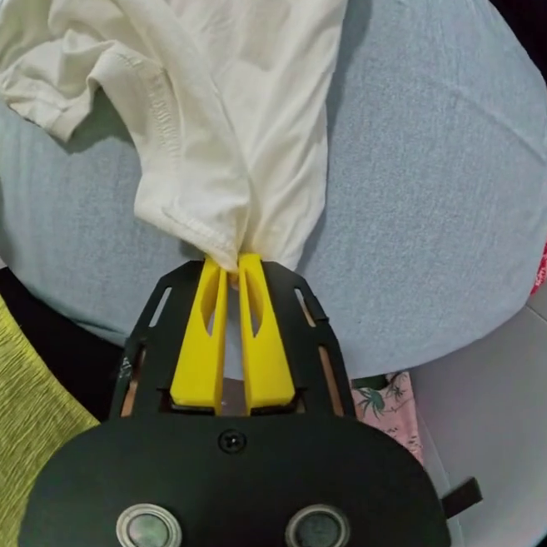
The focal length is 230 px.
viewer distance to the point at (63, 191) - 11 in
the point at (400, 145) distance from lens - 11 in
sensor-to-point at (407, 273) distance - 14 in
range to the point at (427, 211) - 13 in
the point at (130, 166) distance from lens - 11 in
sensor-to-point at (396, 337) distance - 16 in
